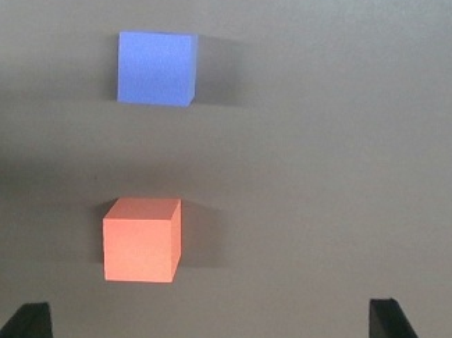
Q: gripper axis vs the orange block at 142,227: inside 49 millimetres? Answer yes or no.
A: no
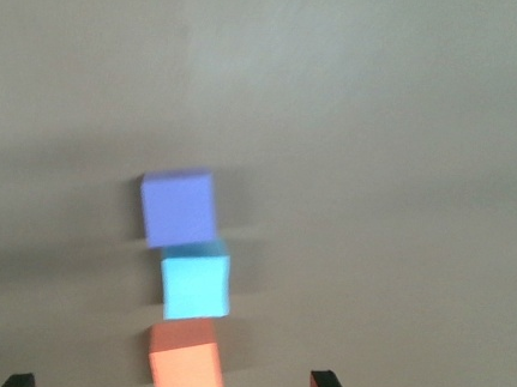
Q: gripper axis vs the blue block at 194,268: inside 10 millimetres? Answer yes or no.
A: no
